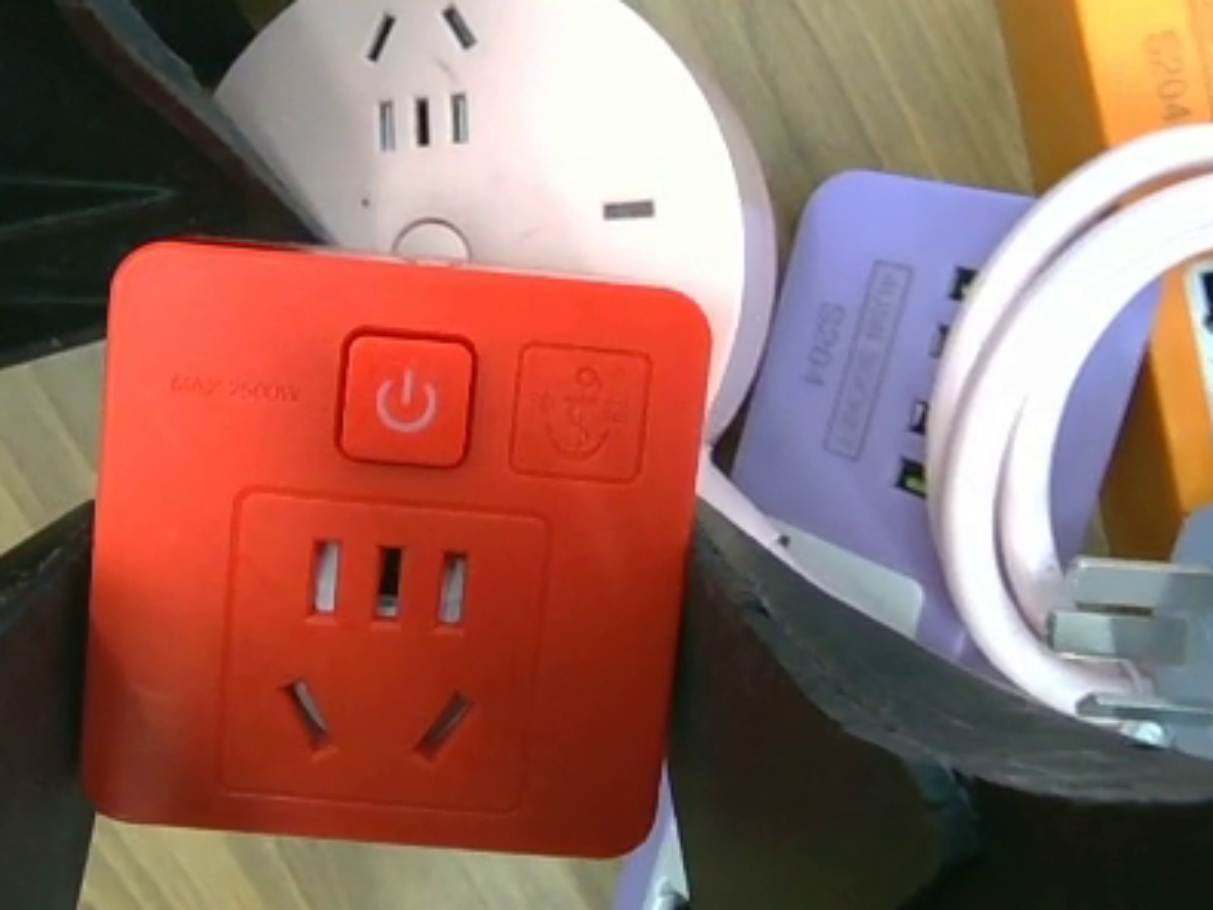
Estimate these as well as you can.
For the purple power strip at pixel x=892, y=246 to end up at the red cube adapter, does it shift right or left?
A. right
B. left
B
With the purple power strip as the fixed target, is the red cube adapter moved down or up in the image?
A. down
B. up
B
Is the red cube adapter over 40 mm across?
A. No
B. Yes
B
Toward the red cube adapter: does the purple power strip go closer to the camera or farther from the camera?
A. farther
B. closer
B
